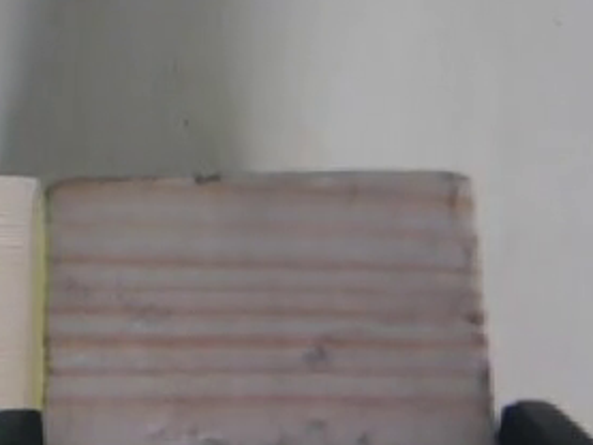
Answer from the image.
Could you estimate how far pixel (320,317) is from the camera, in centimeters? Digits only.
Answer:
12
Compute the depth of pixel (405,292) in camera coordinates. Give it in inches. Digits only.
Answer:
5
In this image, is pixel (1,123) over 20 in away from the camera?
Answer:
No
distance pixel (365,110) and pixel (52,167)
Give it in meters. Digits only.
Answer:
0.10
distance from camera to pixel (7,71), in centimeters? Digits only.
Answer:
31
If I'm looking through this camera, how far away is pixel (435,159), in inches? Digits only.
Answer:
13
